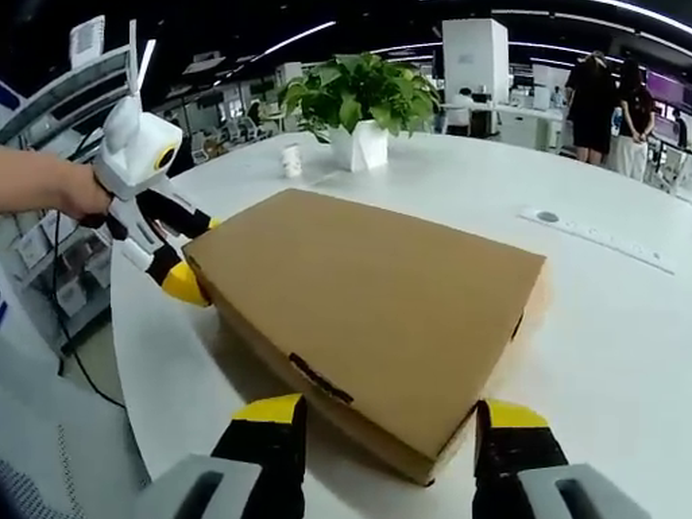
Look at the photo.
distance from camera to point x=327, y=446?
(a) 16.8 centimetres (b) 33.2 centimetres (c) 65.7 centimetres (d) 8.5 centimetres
a
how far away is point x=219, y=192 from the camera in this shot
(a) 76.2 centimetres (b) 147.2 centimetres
a
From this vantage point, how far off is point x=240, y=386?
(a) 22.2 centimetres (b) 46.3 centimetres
a
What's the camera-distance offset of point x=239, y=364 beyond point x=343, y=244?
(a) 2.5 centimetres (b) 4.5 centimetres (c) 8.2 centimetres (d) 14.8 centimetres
b
